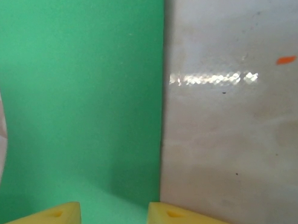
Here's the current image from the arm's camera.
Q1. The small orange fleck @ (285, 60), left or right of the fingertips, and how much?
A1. right 0.043 metres

